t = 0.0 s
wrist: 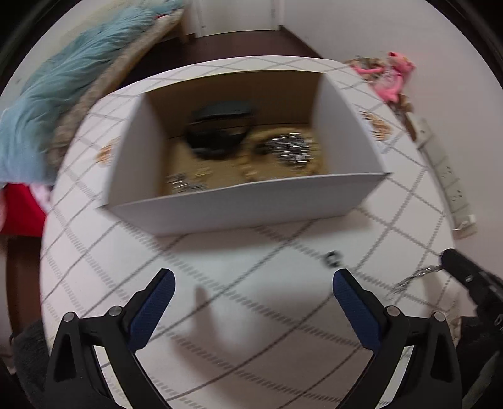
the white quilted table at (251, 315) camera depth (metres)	0.132
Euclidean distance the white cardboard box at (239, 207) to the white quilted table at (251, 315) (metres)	0.082
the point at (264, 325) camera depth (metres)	0.129
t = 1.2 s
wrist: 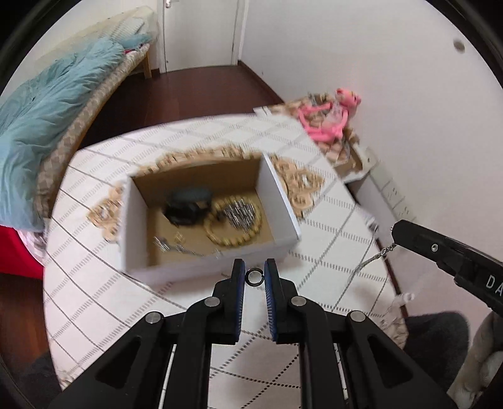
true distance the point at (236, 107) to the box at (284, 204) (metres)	1.312
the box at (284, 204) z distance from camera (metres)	0.205
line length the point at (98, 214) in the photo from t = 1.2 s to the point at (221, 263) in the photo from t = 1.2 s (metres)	0.230
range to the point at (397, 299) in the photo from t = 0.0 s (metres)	0.128
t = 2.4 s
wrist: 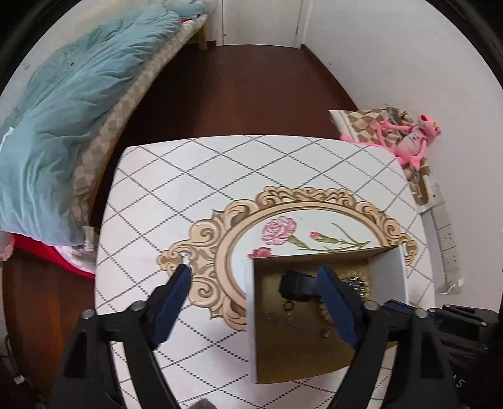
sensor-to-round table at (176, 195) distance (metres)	0.263
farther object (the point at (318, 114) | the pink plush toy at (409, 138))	point at (318, 114)
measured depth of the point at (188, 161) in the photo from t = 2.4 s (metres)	0.287
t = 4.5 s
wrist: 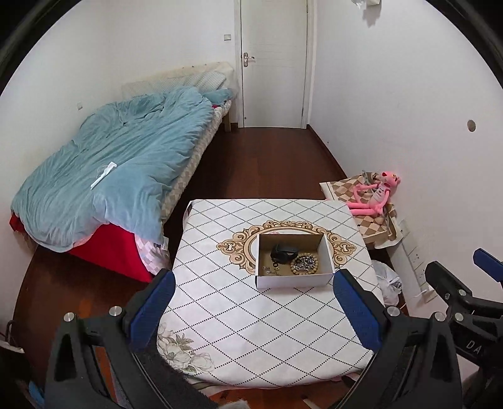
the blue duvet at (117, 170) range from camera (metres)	0.532
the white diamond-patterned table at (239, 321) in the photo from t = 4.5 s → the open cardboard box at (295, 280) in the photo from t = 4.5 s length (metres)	0.157
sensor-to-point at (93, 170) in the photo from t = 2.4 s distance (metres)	0.318
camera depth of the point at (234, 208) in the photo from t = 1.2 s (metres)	0.268
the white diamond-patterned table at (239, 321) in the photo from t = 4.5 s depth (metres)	0.388
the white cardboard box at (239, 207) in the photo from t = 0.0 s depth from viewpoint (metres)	0.115
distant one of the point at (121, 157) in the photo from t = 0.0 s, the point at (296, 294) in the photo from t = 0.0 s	point at (296, 294) in the photo from t = 0.0 s
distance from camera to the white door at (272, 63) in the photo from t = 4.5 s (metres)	1.801
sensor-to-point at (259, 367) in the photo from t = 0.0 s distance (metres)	0.115
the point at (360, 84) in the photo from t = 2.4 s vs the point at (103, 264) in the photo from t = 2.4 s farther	point at (360, 84) in the photo from t = 2.4 s
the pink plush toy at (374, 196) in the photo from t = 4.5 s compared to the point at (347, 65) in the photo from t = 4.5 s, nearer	pink plush toy at (374, 196) in the photo from t = 4.5 s
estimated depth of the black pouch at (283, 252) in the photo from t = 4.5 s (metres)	0.472
